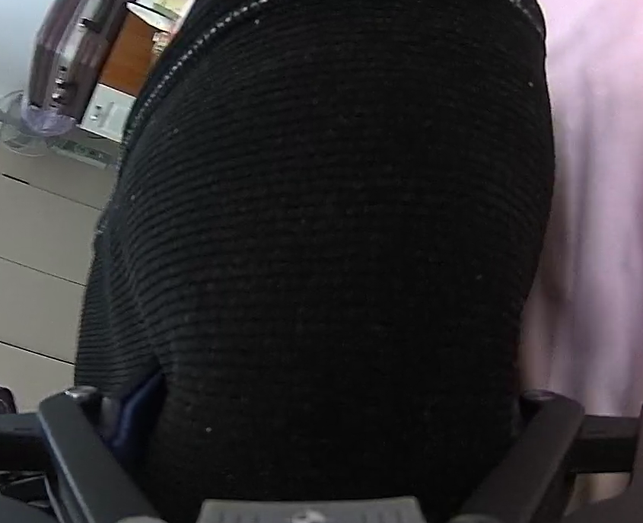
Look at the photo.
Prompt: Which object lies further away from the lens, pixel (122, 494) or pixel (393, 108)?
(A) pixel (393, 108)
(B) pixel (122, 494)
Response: A

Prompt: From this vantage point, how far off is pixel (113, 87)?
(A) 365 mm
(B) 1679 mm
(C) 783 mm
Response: B

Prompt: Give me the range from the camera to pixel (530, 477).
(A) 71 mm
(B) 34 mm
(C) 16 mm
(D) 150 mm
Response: A

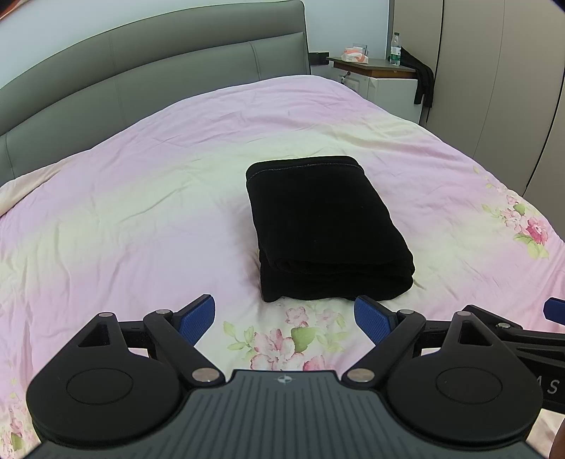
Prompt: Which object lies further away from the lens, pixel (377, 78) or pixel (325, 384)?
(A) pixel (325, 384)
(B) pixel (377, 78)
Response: B

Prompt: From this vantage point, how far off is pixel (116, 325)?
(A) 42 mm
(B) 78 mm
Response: B

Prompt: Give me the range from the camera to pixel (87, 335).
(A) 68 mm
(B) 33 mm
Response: A

